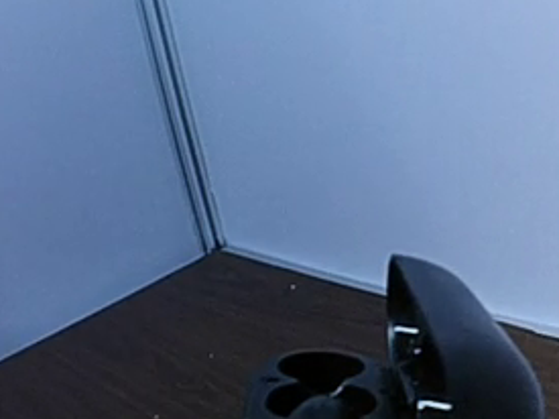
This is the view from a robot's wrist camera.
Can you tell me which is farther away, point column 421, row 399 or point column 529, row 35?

point column 529, row 35

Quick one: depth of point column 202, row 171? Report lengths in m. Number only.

1.030

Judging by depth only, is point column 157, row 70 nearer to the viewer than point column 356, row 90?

No

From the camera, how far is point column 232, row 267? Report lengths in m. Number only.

0.949

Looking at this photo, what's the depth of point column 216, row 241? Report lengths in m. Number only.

1.072

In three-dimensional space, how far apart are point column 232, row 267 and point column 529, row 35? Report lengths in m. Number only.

0.532

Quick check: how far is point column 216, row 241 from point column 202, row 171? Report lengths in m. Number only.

0.115

